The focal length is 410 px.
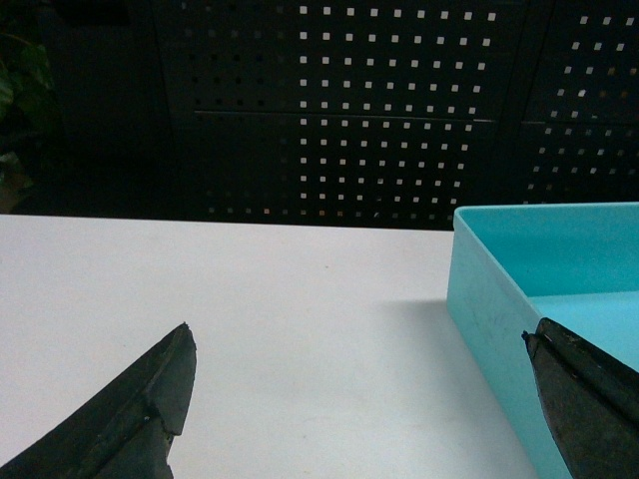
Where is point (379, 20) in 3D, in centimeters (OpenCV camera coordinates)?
(8.1, -36.3, 64.0)

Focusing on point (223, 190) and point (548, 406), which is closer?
point (548, 406)

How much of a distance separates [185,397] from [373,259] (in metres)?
0.37

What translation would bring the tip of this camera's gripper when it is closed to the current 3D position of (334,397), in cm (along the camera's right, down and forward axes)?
(-0.4, 9.1, 20.6)

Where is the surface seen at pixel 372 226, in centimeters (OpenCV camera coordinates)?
(8.9, -4.5, 81.8)

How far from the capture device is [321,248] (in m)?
0.47

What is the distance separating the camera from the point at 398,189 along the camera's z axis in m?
0.79

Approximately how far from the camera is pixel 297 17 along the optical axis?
25.20 inches

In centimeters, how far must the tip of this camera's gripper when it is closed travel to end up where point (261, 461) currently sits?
20.7

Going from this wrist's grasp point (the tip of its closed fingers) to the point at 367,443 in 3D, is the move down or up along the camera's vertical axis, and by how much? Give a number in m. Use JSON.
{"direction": "down", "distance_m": 0.112}

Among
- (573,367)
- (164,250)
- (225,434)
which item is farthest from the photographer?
(164,250)

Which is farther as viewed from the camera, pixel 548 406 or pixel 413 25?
pixel 413 25

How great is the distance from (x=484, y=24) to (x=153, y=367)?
73.9cm

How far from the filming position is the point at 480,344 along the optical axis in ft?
1.06

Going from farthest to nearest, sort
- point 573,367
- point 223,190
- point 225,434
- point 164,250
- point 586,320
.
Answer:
1. point 223,190
2. point 164,250
3. point 586,320
4. point 225,434
5. point 573,367

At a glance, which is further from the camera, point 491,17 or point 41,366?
point 491,17

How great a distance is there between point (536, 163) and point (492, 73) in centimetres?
20.0

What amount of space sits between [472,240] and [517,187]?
1.845ft

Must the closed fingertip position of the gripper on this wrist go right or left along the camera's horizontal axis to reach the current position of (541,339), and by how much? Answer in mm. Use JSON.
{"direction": "right", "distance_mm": 42}

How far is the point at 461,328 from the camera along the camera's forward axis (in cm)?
35.6

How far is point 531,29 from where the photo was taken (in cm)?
65.1

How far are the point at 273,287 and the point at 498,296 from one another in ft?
0.71

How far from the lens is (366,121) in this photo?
72.9 cm

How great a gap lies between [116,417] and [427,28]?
721 millimetres

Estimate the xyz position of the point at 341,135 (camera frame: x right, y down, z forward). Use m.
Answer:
(0.024, -0.208, 0.743)

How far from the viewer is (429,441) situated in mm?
278

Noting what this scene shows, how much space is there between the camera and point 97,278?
0.41 m
